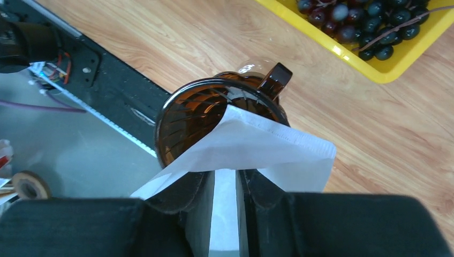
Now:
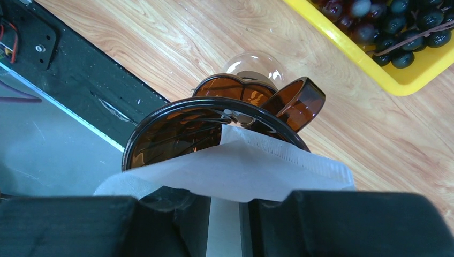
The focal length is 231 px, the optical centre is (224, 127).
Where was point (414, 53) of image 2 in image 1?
[393, 47]
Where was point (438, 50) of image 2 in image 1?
[411, 41]
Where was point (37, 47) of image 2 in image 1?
[84, 69]
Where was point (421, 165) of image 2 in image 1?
[424, 151]
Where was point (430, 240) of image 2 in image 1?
on the gripper
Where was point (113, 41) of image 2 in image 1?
[142, 59]
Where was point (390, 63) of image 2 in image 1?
[374, 57]
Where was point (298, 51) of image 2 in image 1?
[295, 55]
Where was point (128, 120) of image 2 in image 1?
[155, 125]
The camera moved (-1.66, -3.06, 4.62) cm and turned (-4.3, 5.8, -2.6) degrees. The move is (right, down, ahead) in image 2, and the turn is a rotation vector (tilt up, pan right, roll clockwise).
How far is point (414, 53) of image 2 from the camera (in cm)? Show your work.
Same point in image 1: (393, 47)
Lens distortion: small
Corrected for the turn = (393, 47) rotated by (4.3, -5.8, 2.6) degrees = (367, 40)
Disparity in x = 367 − 414 = -47 px
Pixels from centre = 367 − 224 = 143 px
Depth = (focal length × move right − pixels from centre × move ahead) / disparity = (231 × (-1.66) − 143 × 4.62) / (-47) = (-383.46 − 660.66) / (-47) = -1044.12 / (-47) = 22.2 cm
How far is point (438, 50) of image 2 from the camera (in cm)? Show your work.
Same point in image 1: (411, 41)
Lens distortion: small
Corrected for the turn = (411, 41) rotated by (4.3, -5.8, 2.6) degrees = (383, 36)
Disparity in x = 383 − 438 = -55 px
Pixels from centre = 383 − 224 = 159 px
Depth = (focal length × move right − pixels from centre × move ahead) / disparity = (231 × (-1.66) − 159 × 4.62) / (-55) = (-383.46 − 734.58) / (-55) = -1118.04 / (-55) = 20.3 cm
